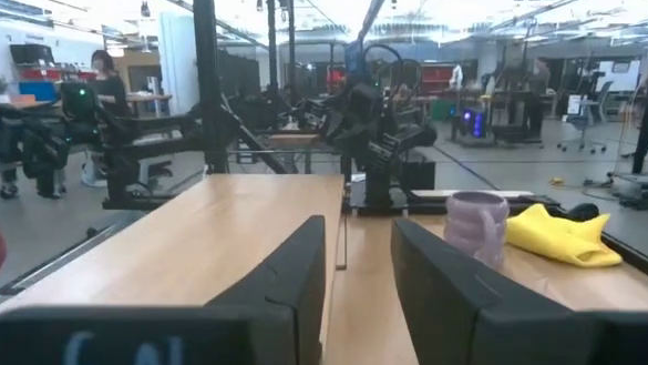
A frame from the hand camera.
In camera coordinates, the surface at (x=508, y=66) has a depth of 491 centimetres.
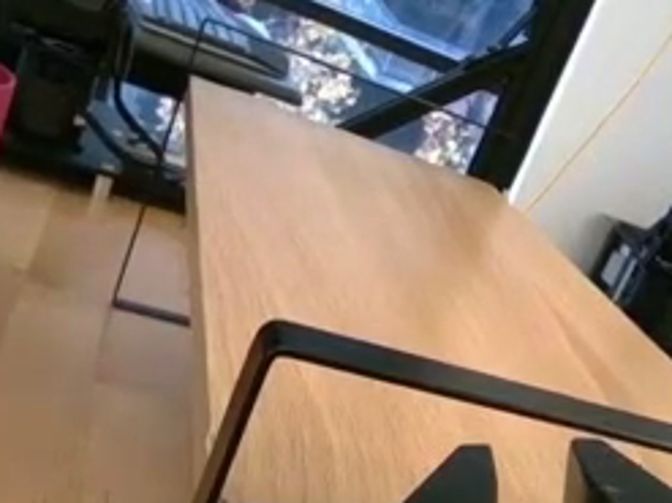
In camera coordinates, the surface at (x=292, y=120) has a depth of 51 centimetres.
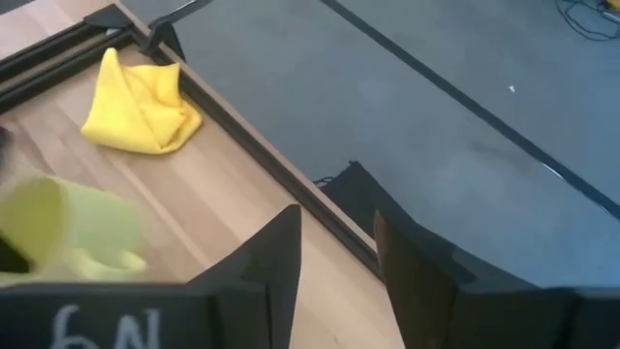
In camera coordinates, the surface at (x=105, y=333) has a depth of 4 centimetres.
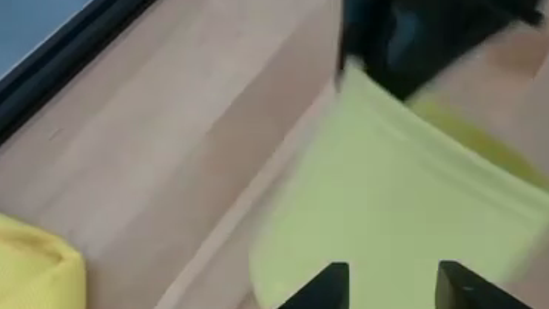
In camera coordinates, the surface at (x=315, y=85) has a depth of 37 centimetres.
